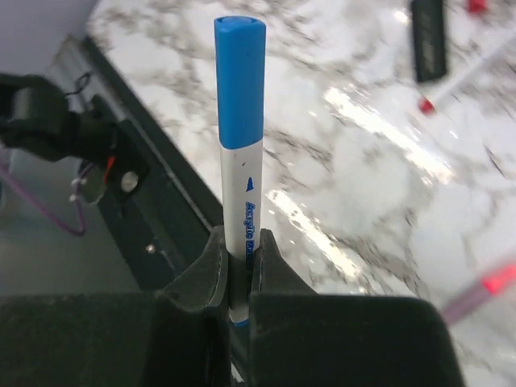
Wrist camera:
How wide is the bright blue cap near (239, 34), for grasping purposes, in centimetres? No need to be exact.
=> 1 cm
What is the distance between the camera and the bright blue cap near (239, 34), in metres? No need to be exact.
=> 0.07 m
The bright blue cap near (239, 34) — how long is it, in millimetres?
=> 31 mm
